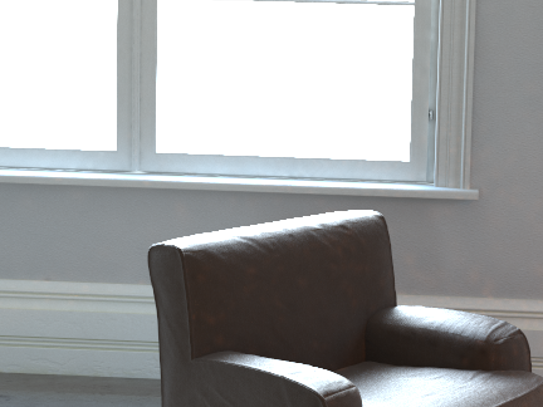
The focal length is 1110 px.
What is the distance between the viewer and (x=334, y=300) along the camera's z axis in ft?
11.1

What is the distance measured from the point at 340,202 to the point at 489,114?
0.66 m

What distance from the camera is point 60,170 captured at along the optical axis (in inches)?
175

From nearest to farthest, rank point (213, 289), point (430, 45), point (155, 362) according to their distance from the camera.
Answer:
point (213, 289) → point (430, 45) → point (155, 362)

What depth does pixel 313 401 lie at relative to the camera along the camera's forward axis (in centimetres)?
273

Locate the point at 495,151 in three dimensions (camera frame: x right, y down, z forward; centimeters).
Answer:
(84, -19, 411)

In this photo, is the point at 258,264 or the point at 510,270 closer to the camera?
the point at 258,264

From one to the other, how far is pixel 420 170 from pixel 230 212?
0.74 m

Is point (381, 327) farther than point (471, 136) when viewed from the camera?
No

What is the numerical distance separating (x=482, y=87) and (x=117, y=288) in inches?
62.6

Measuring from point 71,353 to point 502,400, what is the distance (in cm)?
206

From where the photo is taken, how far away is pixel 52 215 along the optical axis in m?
4.43

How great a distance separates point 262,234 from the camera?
3.27 meters

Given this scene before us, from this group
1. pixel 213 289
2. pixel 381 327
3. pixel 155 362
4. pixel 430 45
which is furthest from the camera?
pixel 155 362

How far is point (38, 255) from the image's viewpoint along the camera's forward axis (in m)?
4.46

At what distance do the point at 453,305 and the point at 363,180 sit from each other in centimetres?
58

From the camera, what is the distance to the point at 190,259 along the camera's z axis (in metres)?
3.10

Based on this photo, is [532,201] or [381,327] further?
[532,201]

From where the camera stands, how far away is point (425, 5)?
4086mm

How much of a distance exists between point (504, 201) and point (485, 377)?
1199 mm

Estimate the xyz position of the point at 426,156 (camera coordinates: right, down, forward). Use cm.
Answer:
(59, -18, 419)

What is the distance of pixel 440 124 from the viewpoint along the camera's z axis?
4.11 m

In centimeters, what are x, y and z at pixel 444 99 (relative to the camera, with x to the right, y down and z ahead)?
(64, -38, 408)
